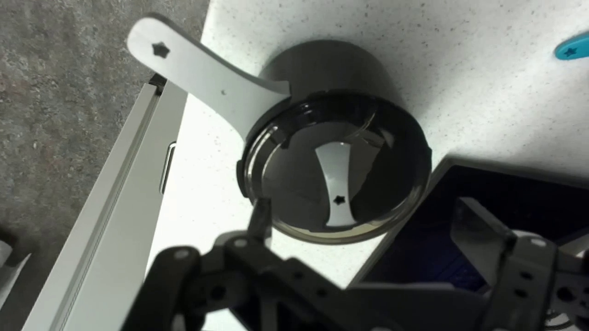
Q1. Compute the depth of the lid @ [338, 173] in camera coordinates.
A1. About 7.5in from the camera.

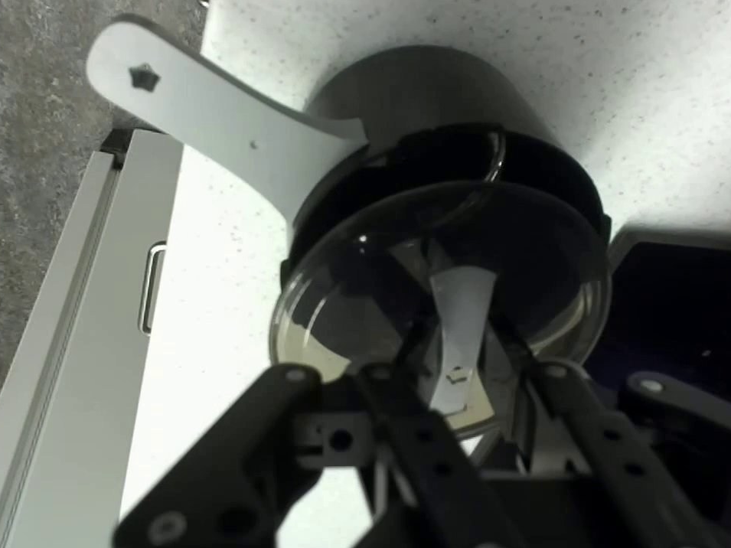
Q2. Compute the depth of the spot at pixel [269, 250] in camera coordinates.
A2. About 11.0in from the camera.

